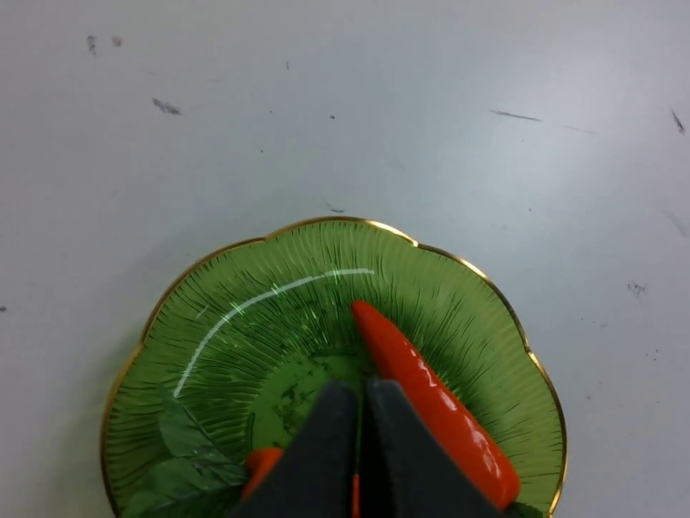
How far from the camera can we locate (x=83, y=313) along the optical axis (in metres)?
0.385

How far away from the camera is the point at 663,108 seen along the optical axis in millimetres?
532

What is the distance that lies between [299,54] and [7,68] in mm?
197

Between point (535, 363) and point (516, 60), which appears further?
point (516, 60)

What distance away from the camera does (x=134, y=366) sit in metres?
0.342

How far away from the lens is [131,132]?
0.434 metres

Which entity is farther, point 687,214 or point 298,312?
point 687,214

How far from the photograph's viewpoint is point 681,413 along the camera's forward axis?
43.8 centimetres

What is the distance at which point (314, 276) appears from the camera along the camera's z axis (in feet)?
1.312

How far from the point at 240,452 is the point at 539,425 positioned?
0.576 ft

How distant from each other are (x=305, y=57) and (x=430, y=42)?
102 millimetres

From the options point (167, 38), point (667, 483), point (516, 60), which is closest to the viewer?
point (667, 483)

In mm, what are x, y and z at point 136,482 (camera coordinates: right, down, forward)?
(-104, 111, 322)

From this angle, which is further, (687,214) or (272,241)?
(687,214)

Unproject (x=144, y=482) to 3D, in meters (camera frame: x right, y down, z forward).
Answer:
(-0.099, 0.110, 0.320)

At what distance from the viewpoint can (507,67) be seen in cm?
51.7

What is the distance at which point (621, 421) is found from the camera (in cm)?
42.7

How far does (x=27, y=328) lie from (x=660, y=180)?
17.99 inches

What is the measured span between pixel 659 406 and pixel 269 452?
0.878ft

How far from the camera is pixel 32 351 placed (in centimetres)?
37.2

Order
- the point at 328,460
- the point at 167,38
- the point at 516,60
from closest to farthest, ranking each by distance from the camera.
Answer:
the point at 328,460
the point at 167,38
the point at 516,60

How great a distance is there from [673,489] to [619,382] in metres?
0.073

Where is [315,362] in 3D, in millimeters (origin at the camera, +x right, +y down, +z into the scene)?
(-18, 64, 400)
